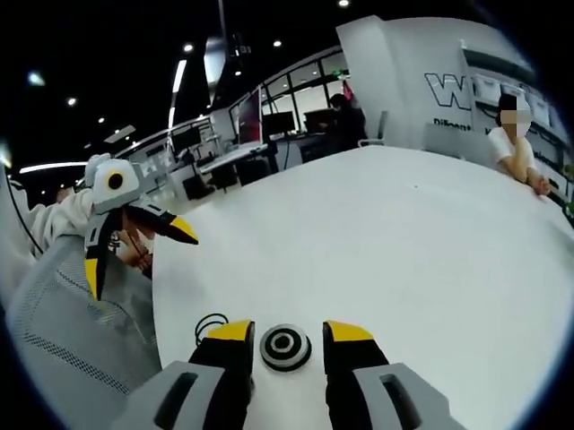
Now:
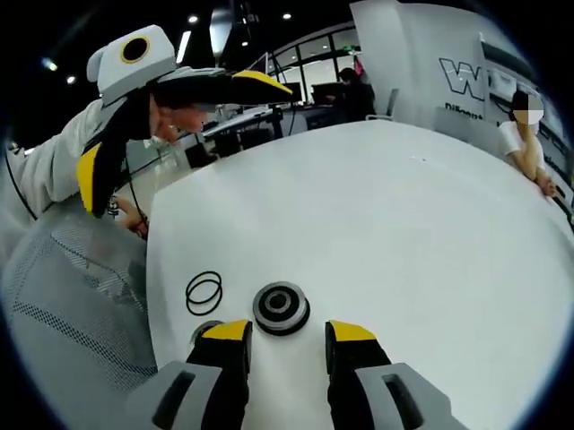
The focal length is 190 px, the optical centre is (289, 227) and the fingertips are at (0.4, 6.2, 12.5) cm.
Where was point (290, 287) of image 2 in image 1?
[292, 328]
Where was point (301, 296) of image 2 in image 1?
[303, 336]
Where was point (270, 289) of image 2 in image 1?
[275, 331]
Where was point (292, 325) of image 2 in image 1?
[295, 362]
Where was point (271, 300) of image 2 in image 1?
[276, 341]
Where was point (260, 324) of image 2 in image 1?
[266, 362]
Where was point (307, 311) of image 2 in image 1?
[308, 349]
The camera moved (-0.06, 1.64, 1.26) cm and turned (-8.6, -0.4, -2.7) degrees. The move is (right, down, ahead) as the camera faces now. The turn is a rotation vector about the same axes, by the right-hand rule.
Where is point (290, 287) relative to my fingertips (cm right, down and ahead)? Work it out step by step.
Match in image 1: (292, 328)
Lens distortion: small
With the camera's turn undone = (292, 328) rotated by (8.6, 0.4, 2.7) degrees = (289, 294)
Disparity in y = 294 - 287 = 7 px, too small to triangulate
Depth by eye ~ 14.5 cm
Right of the camera = (x - centre x) * depth / focal length = (290 - 289) * 14.5 / 190 = 0.1 cm
Down from the camera = (y - centre y) * depth / focal length = (287 - 227) * 14.5 / 190 = 4.6 cm
From the fingertips = (right, down, depth) - fingertips = (0.1, 4.6, 14.5) - (0.4, 6.2, 12.5) = (-0.3, -1.6, 2.0) cm
If I closed now, would that point be between the fingertips? no
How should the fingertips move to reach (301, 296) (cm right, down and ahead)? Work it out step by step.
Match in image 1: (303, 336)
Lens distortion: too large to triangulate
Depth by eye ~ 13.7 cm
Right of the camera ~ 1.0 cm
Down from the camera ~ 5.2 cm
From the fingertips = (right, down, depth) - fingertips = (1.0, 5.2, 13.7) - (0.4, 6.2, 12.5) = (0.6, -1.0, 1.2) cm
If I closed now, would that point be between the fingertips? maybe
